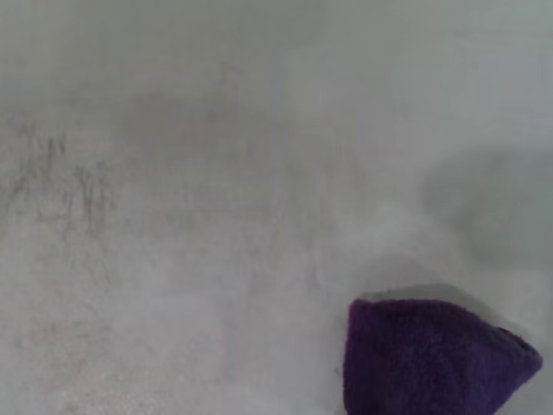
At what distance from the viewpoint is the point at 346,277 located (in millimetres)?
209

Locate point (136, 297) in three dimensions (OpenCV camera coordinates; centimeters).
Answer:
(-5.7, 3.5, 20.8)

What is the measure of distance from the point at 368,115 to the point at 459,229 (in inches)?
2.39

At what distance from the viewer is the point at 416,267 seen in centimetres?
21.0

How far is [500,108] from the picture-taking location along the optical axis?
0.737ft

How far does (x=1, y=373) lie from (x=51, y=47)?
13.7 cm

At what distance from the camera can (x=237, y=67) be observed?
0.229m

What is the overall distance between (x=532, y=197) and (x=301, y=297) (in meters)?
0.103

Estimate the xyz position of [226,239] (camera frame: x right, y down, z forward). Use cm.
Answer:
(-2.3, 1.2, 21.3)

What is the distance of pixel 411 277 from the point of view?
0.687ft

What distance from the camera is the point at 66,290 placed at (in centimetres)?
20.8

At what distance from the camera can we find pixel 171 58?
0.230 metres

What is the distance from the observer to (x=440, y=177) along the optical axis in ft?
0.716

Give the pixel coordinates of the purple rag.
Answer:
(433, 354)

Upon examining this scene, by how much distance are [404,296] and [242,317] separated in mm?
65
